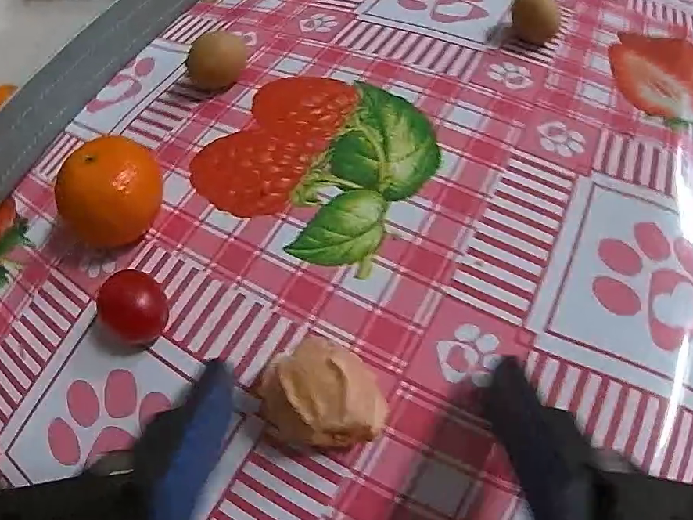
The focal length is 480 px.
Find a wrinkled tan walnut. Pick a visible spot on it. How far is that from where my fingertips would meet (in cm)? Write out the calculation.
Where the fingertips would meet: at (362, 378), depth ≈ 12.9 cm
Wrinkled tan walnut: at (321, 397), depth ≈ 10.4 cm
Forward = object depth − fingertip depth = 10.4 − 12.9 = -2.5 cm
Right of the fingertips ≈ -0.9 cm
Down from the fingertips ≈ -0.3 cm
Distance = √(forward² + right² + down²) = √((-2.5)² + (-0.9)² + (-0.3)²) = 2.7 cm
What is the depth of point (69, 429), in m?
0.122
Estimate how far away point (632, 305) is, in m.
0.132
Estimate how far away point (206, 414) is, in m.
0.096
